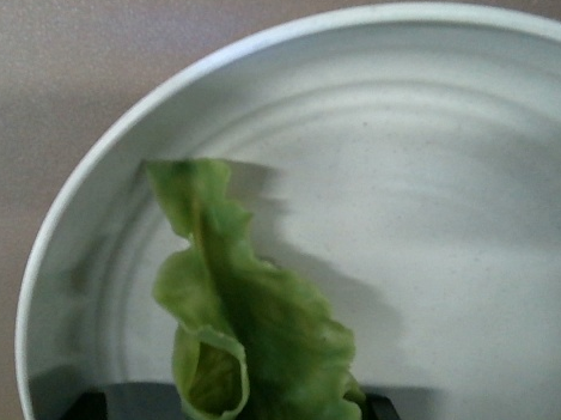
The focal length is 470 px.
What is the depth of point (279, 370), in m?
0.12
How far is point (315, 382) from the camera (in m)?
0.11
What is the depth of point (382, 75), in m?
0.11
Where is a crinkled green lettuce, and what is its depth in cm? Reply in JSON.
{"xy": [270, 395], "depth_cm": 11.8}
